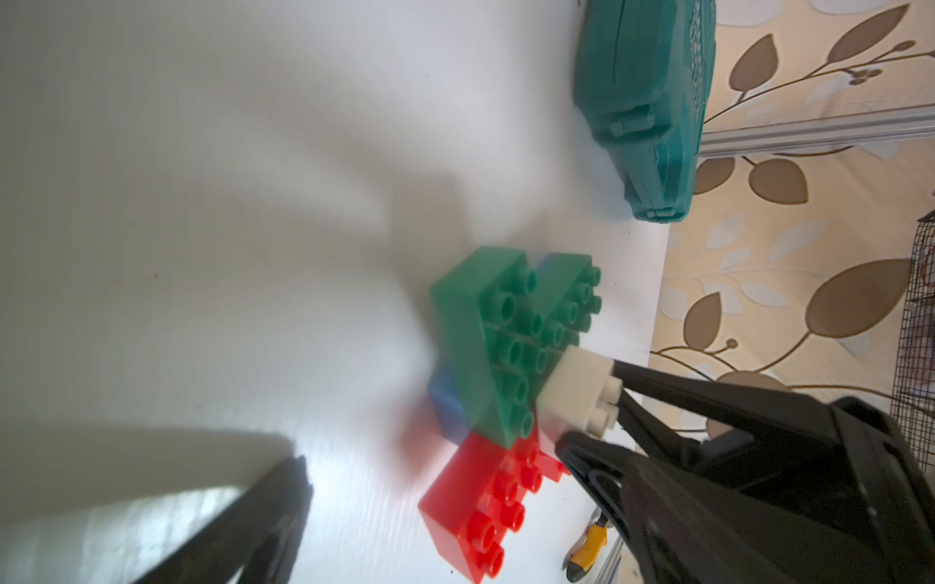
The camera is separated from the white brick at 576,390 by 13.0 cm.
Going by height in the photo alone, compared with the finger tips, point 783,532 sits lower.
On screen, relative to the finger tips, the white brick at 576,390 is higher.
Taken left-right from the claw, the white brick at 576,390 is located 4.3 cm right.
